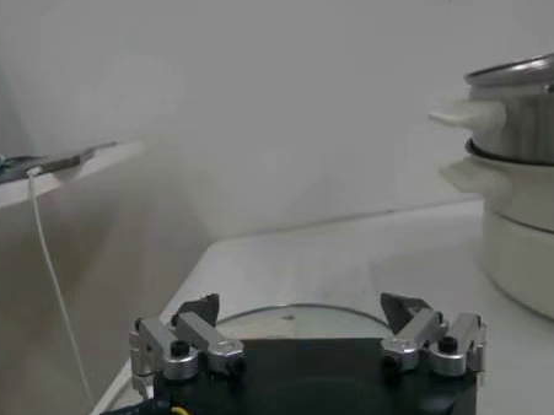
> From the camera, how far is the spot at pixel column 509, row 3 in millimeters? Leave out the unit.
600
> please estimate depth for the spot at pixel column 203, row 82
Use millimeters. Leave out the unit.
695
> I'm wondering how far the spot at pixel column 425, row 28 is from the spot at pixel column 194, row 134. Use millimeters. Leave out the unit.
416
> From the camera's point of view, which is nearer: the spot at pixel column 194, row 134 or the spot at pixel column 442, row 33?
spot at pixel column 442, row 33
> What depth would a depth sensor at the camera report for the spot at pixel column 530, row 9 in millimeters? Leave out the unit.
599
